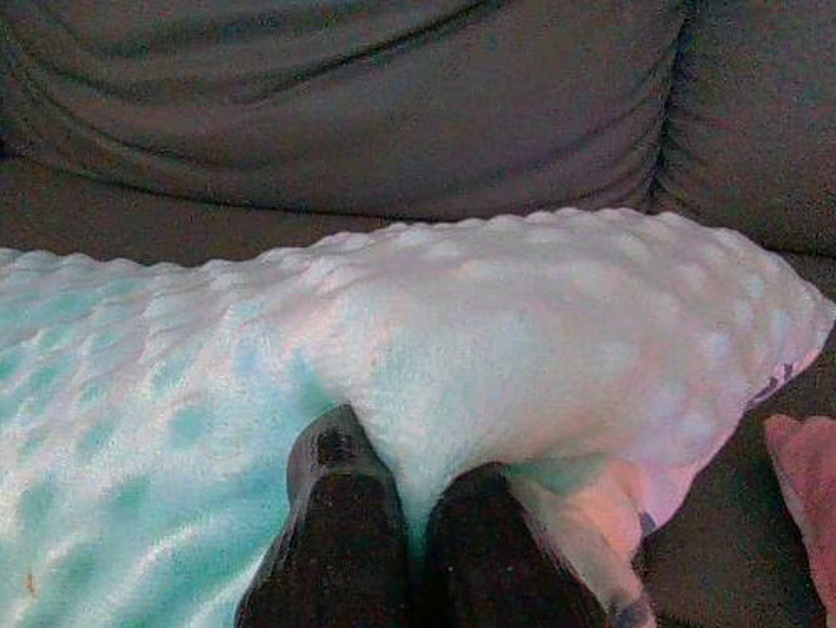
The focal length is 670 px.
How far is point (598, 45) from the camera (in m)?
0.400
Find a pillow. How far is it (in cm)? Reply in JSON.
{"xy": [49, 438], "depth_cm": 13.8}
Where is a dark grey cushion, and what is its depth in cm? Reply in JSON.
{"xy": [364, 107], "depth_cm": 41.9}
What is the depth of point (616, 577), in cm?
8.9
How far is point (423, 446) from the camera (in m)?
0.080
